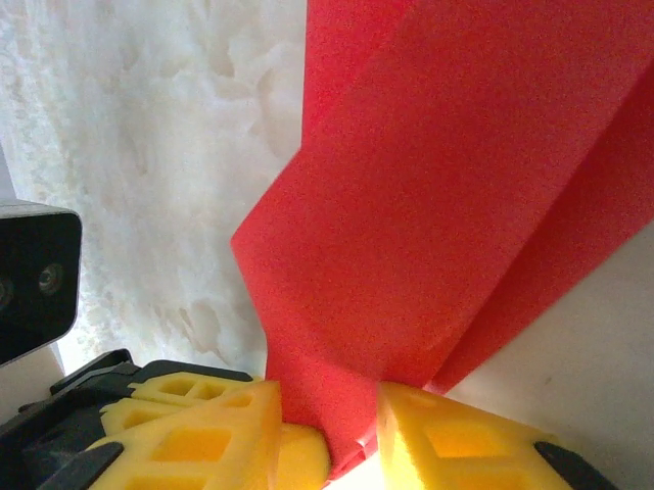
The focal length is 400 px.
Along the viewing direction, how far away is the point at column 364, row 402? Round it. Tell me briefly.

10 cm or so.

Does the point at column 54, row 464 lie farther from the camera than the point at column 396, row 215? Return a boolean.

true

Give the depth of the paper at column 440, row 184 relative to the camera. Round it. Answer in a sentence.

It's 7 cm away.

